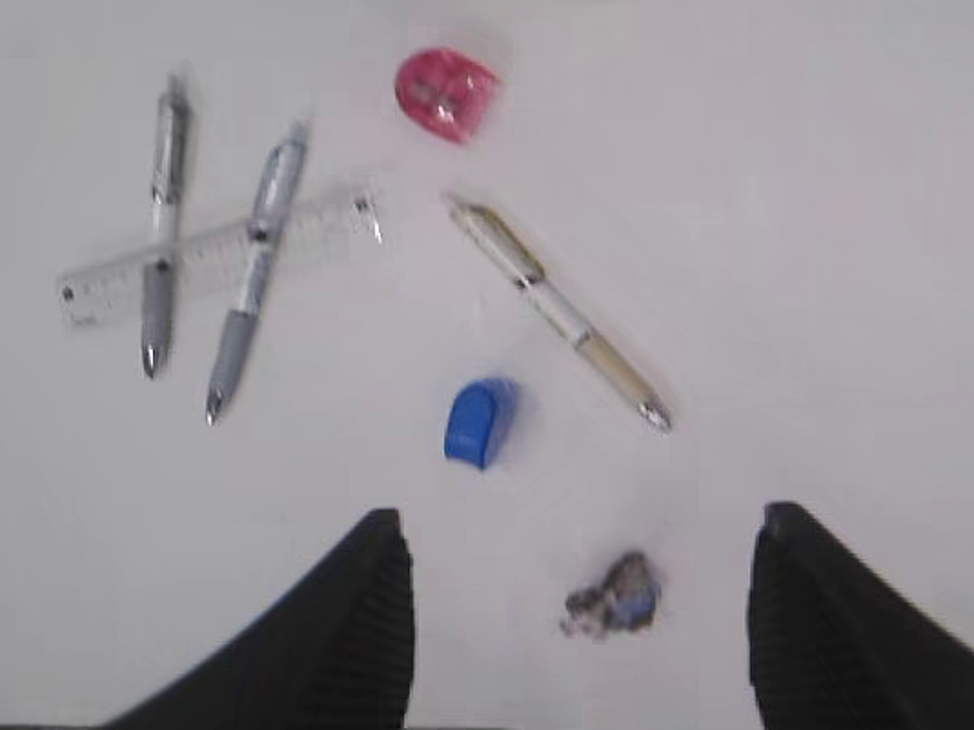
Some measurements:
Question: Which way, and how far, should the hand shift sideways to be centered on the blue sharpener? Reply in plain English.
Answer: For the fingers to line up with the blue sharpener, the hand should shift 3.4cm left.

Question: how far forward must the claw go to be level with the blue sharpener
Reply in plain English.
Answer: Along where the gripper points, the separation between its tips and the blue sharpener is 22.0cm.

